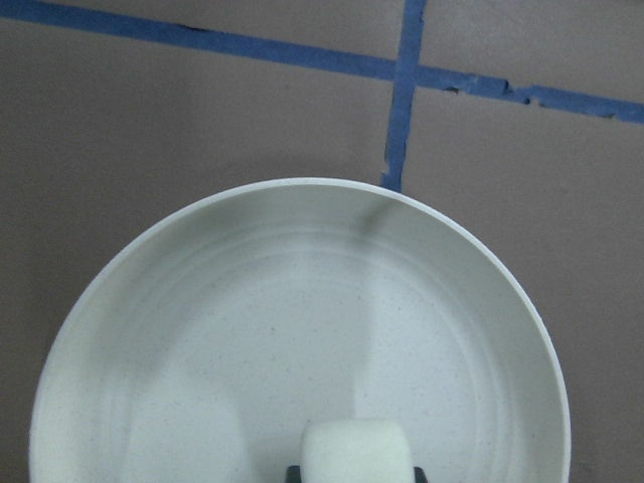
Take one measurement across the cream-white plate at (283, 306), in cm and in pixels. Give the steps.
Real span ~ 18.5 cm
Edge pixels: (60, 330), (545, 330)
Span in pixels = 545 - 60 = 485 px
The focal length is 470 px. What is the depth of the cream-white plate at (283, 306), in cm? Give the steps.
Distance from the camera = focal length * real span / span in pixels = 470 * 18.5 / 485 = 17.9 cm
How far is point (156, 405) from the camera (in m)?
0.191
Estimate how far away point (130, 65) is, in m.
0.202
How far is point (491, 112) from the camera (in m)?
0.213
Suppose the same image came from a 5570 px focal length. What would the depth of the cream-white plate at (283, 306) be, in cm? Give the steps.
Distance from the camera = focal length * real span / span in pixels = 5570 * 18.5 / 485 = 212.5 cm
